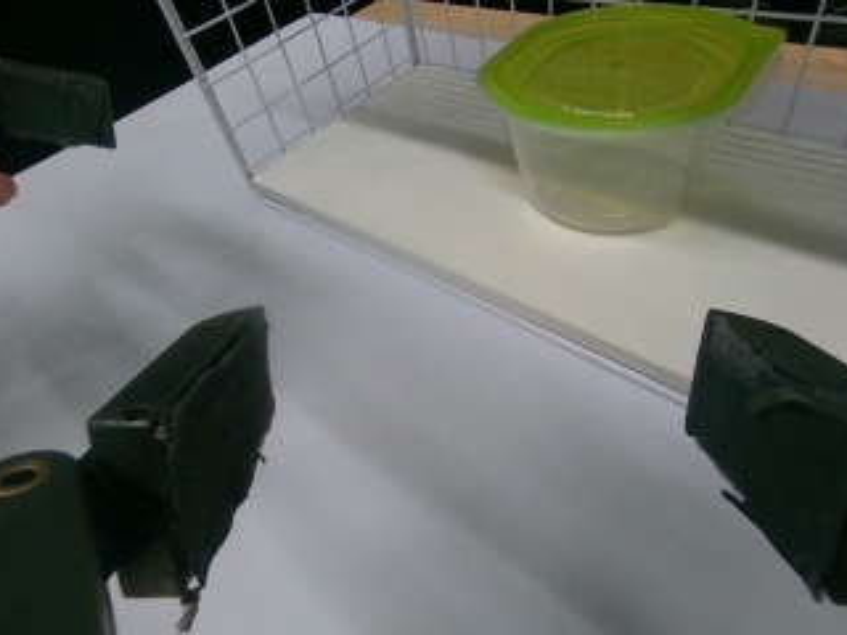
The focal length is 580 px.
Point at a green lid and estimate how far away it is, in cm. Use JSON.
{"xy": [631, 67], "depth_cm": 24.0}
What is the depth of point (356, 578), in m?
0.18
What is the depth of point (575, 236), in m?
0.25
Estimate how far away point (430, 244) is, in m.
0.27
